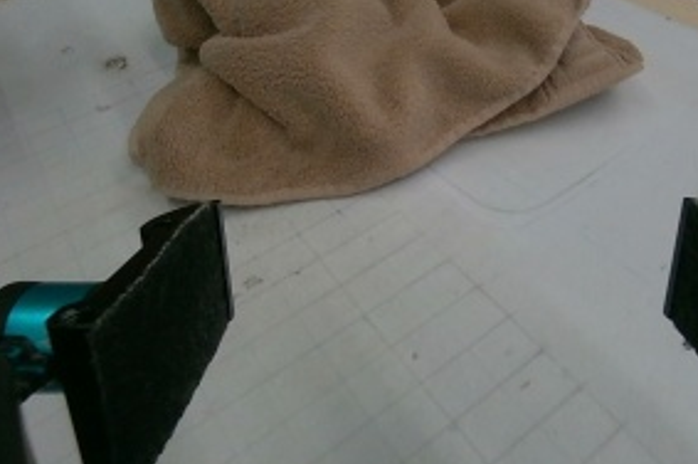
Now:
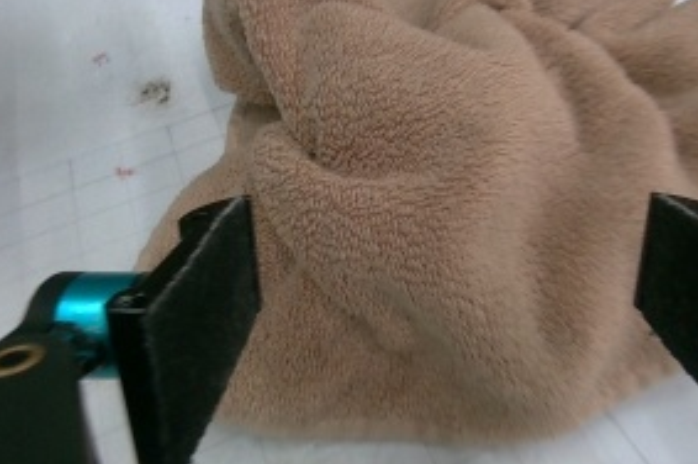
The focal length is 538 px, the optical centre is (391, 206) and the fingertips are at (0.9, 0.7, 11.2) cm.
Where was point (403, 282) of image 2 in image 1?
[297, 79]
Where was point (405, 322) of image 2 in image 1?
[302, 109]
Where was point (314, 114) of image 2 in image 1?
[237, 15]
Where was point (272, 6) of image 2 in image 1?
out of view
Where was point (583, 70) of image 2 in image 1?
out of view
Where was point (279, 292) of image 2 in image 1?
[230, 120]
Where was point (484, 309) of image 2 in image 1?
[341, 86]
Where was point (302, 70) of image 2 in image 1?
out of view
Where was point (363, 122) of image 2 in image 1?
[266, 9]
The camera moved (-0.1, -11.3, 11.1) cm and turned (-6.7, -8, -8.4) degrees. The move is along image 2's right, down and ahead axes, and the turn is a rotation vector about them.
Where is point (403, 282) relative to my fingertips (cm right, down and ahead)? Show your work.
Match in image 1: (297, 79)
Lens distortion: small
With the camera's turn undone = (297, 79) rotated by (6.7, 8, 8.4) degrees = (395, 5)
Disparity in y = 5 - 282 = -277 px
Pixels from centre = 5 - 206 = -201 px
Depth = (focal length * move down - pixels from centre * move ahead) / disparity = (538 * (-11.3) - (-201) * 11.1) / (-277) = (-6079.4 - (-2231.1)) / (-277) = -3848.3 / (-277) = 13.9 cm
Right of the camera = (x - centre x) * depth / focal length = (403 - 391) * 13.9 / 538 = 0.3 cm
Down from the camera = (y - centre y) * depth / focal length = (282 - 206) * 13.9 / 538 = 2.0 cm
Offset = (right, down, depth) - fingertips = (0.3, 2.0, 13.9) - (0.9, 0.7, 11.2) = (-0.6, 1.3, 2.7) cm
If I closed now, would that point be between the fingertips? no
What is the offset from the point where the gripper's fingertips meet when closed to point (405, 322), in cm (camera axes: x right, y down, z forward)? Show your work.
Match in image 1: (302, 109)
Lens distortion: small
With the camera's turn undone = (302, 109) rotated by (6.7, 8, 8.4) degrees = (396, 37)
Disparity in y = 37 - 322 = -285 px
Pixels from centre = 37 - 206 = -169 px
Depth = (focal length * move down - pixels from centre * move ahead) / disparity = (538 * (-11.3) - (-169) * 11.1) / (-285) = (-6079.4 - (-1875.9)) / (-285) = -4203.5 / (-285) = 14.7 cm
Right of the camera = (x - centre x) * depth / focal length = (405 - 391) * 14.7 / 538 = 0.4 cm
Down from the camera = (y - centre y) * depth / focal length = (322 - 206) * 14.7 / 538 = 3.2 cm
Offset = (right, down, depth) - fingertips = (0.4, 3.2, 14.7) - (0.9, 0.7, 11.2) = (-0.5, 2.5, 3.5) cm
If I closed now, would that point be between the fingertips? no
